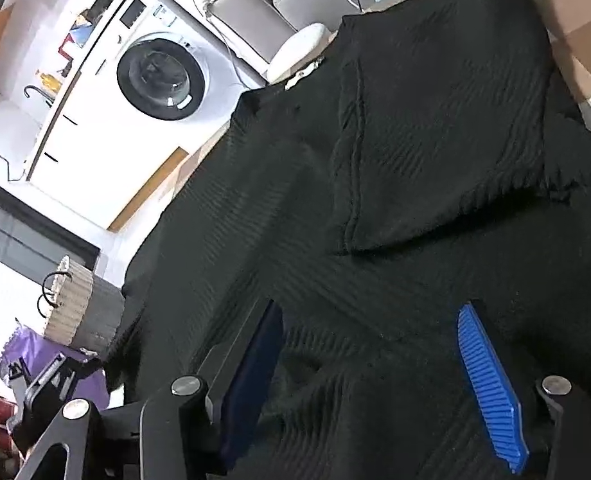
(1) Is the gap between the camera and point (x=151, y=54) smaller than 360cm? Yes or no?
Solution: yes
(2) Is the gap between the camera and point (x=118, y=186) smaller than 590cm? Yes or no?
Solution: yes
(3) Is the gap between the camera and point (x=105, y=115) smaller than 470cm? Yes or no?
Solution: yes
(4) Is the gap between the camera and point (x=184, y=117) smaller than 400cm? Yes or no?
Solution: yes
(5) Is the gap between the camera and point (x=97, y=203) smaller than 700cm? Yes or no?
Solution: yes
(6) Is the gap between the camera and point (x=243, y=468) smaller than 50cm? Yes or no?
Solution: yes
